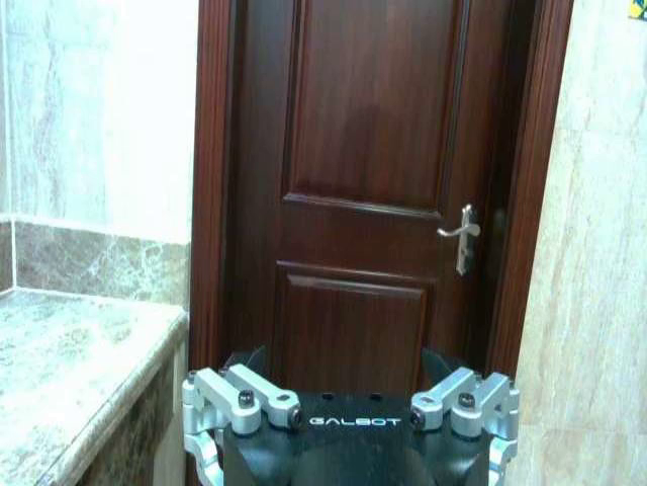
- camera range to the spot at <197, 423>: 6.0 inches
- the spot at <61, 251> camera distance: 29.0 inches
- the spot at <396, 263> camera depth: 35.4 inches
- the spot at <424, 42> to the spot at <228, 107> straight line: 20.1 inches
